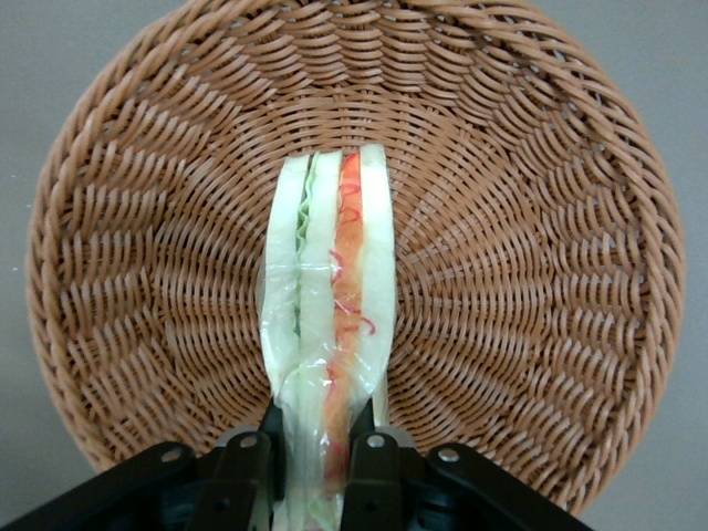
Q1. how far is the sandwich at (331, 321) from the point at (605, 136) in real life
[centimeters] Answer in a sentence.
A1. A string stretched from the point at (605, 136) to the sandwich at (331, 321) would measure 13.3 centimeters.

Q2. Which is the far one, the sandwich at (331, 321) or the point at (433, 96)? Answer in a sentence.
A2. Of the pair the sandwich at (331, 321) and the point at (433, 96), the one farther out is the point at (433, 96).

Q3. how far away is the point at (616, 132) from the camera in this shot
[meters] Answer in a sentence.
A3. The point at (616, 132) is at a depth of 0.173 meters.

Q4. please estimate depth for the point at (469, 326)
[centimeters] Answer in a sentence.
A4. The estimated depth of the point at (469, 326) from the camera is 23.3 centimeters.

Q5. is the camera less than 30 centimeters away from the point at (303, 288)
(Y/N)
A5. Y

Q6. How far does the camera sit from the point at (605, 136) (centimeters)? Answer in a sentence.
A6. The point at (605, 136) lies at roughly 17.2 centimeters from the camera.

